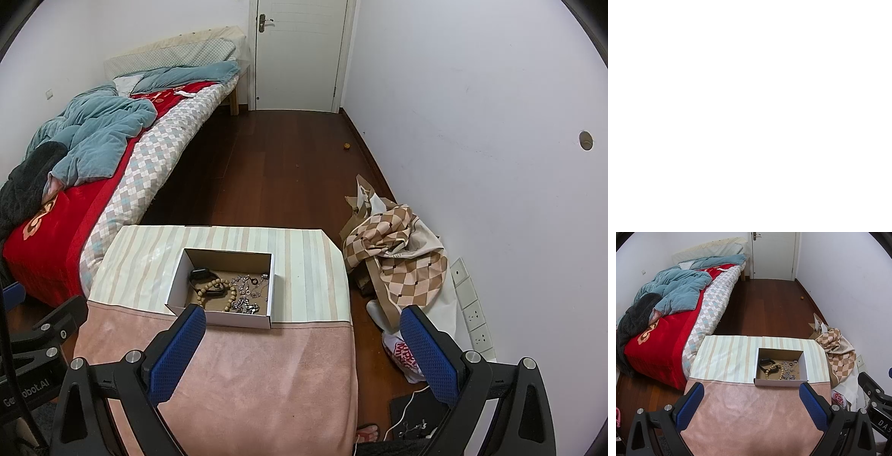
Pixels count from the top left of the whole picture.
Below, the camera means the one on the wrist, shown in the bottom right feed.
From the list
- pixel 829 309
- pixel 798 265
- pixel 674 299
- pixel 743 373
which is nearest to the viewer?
pixel 743 373

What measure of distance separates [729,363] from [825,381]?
0.406m

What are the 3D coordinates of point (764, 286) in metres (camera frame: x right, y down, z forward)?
(0.189, -1.002, 1.855)

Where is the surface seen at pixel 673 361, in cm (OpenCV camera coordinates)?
(-36.3, 7.4, 42.4)

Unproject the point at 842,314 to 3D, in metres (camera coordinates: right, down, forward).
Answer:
(0.855, -0.298, 0.850)

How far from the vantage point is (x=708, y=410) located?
33.7 centimetres

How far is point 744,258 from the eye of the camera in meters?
1.507

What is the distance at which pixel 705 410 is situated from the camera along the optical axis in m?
0.336

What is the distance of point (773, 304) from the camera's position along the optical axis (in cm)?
148.3

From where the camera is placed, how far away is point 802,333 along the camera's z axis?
1.169 meters

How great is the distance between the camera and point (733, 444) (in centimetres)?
26.3

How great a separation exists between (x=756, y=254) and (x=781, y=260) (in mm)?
483

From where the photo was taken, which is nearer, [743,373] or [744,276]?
[743,373]

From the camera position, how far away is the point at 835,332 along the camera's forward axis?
2.428ft

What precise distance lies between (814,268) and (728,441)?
1944 millimetres

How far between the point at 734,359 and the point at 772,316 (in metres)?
0.978

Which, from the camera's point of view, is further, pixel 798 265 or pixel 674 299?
pixel 798 265

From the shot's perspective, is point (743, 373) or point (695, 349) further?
point (695, 349)

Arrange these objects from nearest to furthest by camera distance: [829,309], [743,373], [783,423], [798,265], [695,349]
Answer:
[783,423] → [743,373] → [695,349] → [829,309] → [798,265]

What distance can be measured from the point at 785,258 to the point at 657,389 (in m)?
2.735

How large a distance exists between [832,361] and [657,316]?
131.2 centimetres

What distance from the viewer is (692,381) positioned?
1.317 feet

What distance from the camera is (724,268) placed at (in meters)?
1.189
